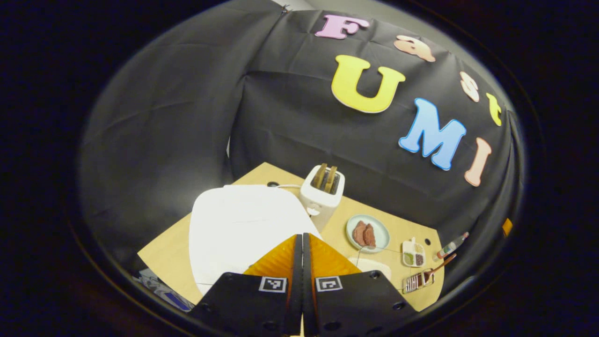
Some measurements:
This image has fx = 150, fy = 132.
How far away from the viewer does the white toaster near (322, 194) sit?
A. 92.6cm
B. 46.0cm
B
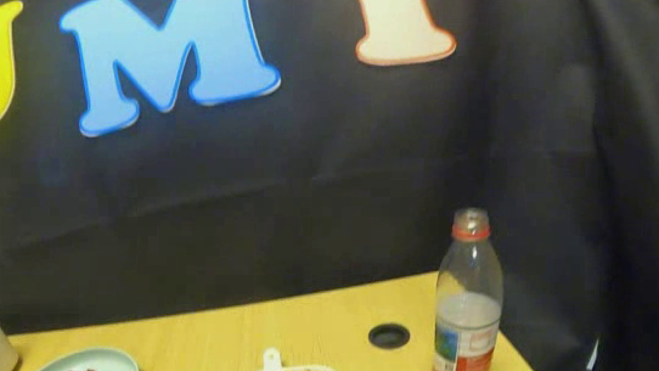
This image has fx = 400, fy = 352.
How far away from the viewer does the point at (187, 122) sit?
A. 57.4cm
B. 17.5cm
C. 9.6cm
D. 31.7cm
A
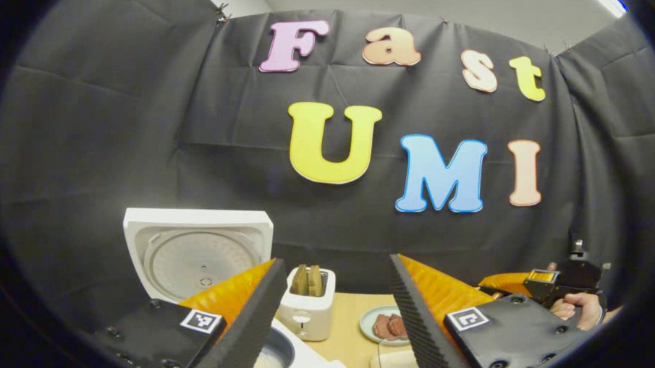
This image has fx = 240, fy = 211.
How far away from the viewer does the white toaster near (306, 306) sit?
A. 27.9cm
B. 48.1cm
B
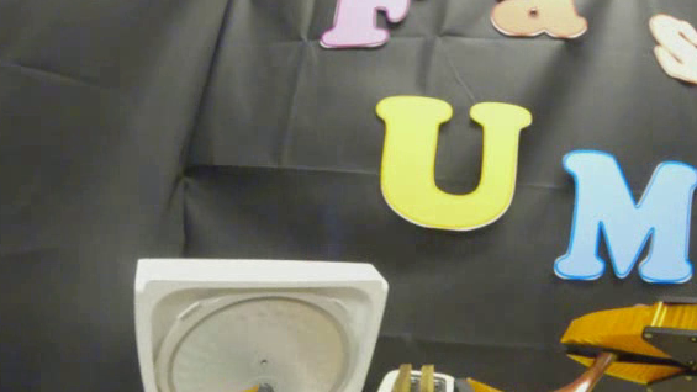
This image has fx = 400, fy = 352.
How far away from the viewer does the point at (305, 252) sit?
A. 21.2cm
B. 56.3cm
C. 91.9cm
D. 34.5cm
C
